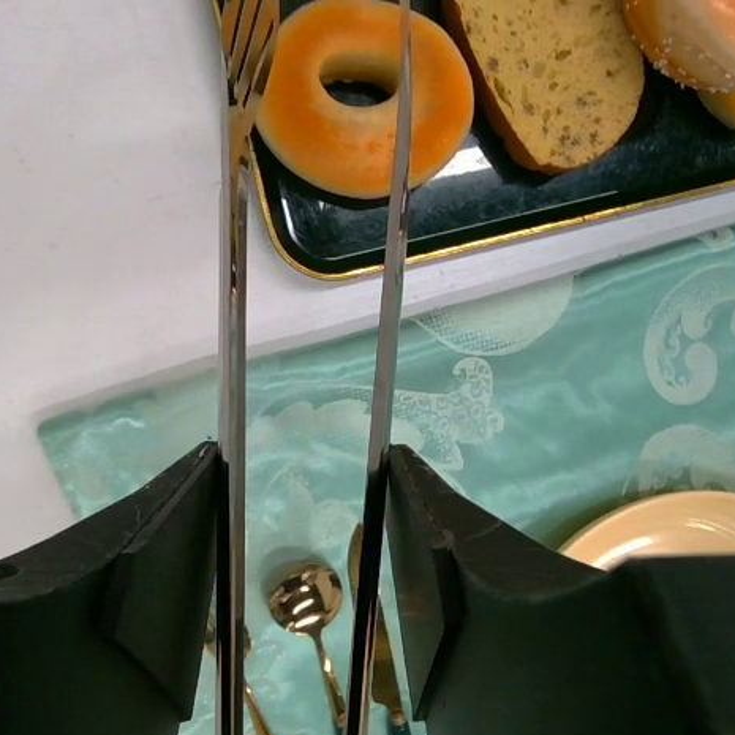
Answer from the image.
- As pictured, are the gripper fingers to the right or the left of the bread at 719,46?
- Left
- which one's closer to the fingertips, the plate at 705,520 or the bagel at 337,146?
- The bagel
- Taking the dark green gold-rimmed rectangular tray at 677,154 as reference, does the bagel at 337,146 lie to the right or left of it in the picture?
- Left
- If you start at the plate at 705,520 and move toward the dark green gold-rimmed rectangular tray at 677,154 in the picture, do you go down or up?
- Up
